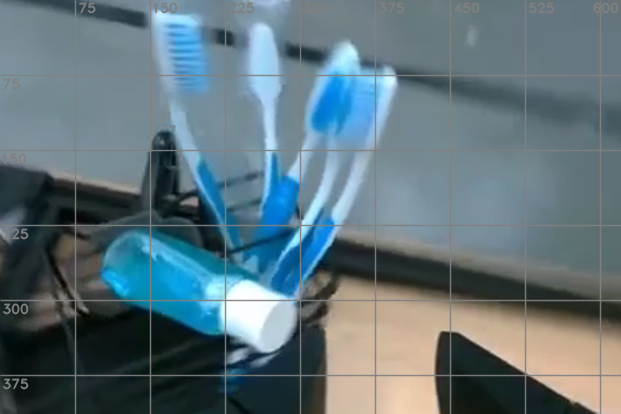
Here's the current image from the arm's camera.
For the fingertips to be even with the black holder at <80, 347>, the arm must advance 16.6 centimetres.
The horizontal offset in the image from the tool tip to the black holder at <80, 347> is 14.7 centimetres to the left.
